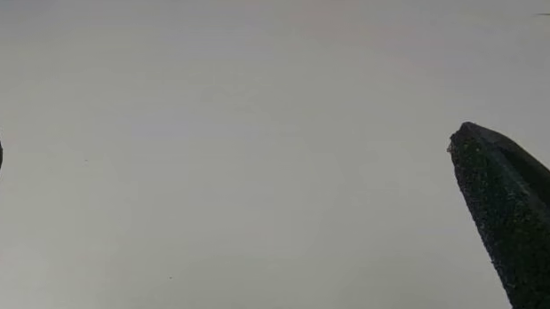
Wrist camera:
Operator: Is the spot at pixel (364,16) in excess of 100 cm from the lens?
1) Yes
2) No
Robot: 2)
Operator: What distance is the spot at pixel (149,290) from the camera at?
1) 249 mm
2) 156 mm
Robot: 1)
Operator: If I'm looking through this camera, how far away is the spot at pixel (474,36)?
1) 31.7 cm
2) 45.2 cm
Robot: 2)
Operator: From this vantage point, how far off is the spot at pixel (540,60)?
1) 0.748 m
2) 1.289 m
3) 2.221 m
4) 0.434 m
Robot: 4)
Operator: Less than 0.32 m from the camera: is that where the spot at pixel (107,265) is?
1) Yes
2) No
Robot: 1)
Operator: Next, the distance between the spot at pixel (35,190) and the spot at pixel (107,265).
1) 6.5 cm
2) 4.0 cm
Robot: 1)
